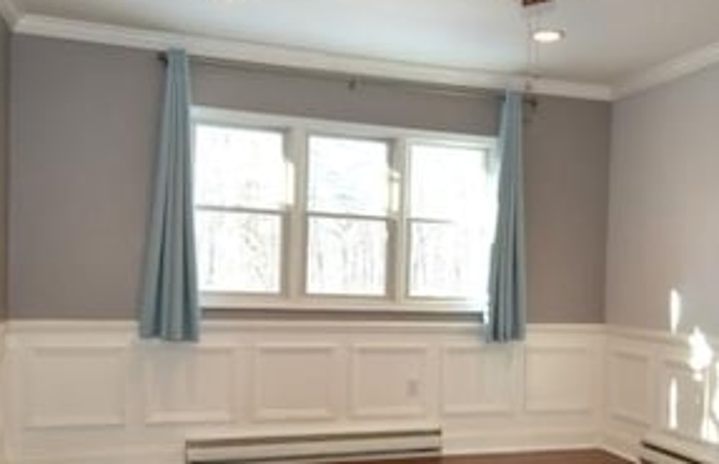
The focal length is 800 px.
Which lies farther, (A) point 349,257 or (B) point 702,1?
(A) point 349,257

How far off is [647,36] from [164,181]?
2880 millimetres

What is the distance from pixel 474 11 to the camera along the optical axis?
4203 millimetres

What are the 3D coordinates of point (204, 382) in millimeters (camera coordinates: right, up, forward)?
(-929, -925, 4950)

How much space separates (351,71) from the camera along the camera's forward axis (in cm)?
525

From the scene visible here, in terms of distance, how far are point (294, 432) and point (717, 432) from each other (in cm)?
255

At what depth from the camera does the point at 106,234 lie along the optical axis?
4.92m

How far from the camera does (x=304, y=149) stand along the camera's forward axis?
17.2 feet

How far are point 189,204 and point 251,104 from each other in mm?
765

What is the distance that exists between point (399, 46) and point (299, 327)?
6.01 ft

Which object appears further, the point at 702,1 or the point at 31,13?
the point at 31,13

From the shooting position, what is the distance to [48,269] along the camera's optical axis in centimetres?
482

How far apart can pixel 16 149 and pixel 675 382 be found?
413cm

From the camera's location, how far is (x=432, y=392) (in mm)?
5288

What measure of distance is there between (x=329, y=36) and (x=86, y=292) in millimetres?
2053

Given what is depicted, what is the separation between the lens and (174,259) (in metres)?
4.80

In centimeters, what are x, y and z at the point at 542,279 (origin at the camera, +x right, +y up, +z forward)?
(130, -34, 554)

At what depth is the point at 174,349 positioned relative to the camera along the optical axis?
4927mm

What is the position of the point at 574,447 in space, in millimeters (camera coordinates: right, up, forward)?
(1534, -1532, 5465)

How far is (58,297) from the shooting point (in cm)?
483
